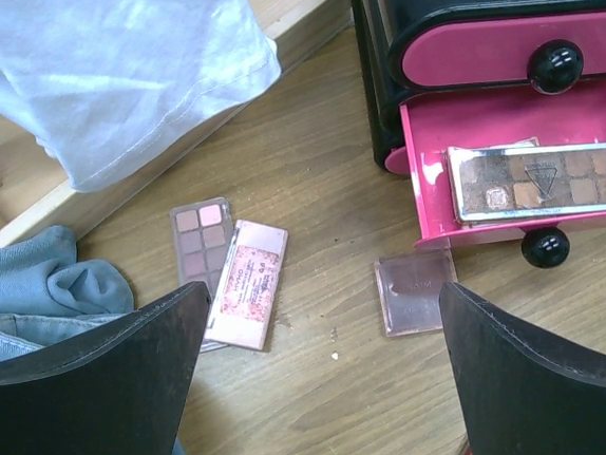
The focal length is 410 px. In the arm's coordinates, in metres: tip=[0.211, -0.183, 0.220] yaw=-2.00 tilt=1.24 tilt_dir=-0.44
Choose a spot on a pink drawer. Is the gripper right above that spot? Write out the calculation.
Pink drawer: at (599, 110)
Going straight down, the gripper lands at: (331, 352)
Gap right in the image: about 0.211 m
Gap up in the image: about 0.174 m
Image right, in the arm's axes = (cos(yaw), sin(yaw)) = (cos(-2.00), sin(-2.00)) = (-0.416, -0.909)
Image up, in the arm's axes = (-sin(yaw), cos(yaw)) = (0.909, -0.416)
Move = gap right * image right + gap up * image up = 0.211 * (-0.416, -0.909) + 0.174 * (0.909, -0.416) = (0.070, -0.264) m
New position = tip + move = (0.211, -0.183) + (0.070, -0.264) = (0.281, -0.447) m
Distance to move = sqrt(0.070^2 + (-0.264)^2) = 0.273 m
Lined up (within 0.02 m)? 0.273 >= 0.02, so no
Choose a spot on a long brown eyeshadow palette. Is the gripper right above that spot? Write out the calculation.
Long brown eyeshadow palette: at (510, 183)
Going straight down, the gripper lands at: (331, 352)
Gap right in the image: about 0.130 m
Gap up in the image: about 0.109 m
Image right, in the arm's axes = (cos(yaw), sin(yaw)) = (cos(-2.00), sin(-2.00)) = (-0.416, -0.909)
Image up, in the arm's axes = (-sin(yaw), cos(yaw)) = (0.909, -0.416)
Move = gap right * image right + gap up * image up = 0.130 * (-0.416, -0.909) + 0.109 * (0.909, -0.416) = (0.045, -0.164) m
New position = tip + move = (0.211, -0.183) + (0.045, -0.164) = (0.256, -0.347) m
Distance to move = sqrt(0.045^2 + (-0.164)^2) = 0.170 m
Lined up (within 0.02 m)? 0.170 >= 0.02, so no
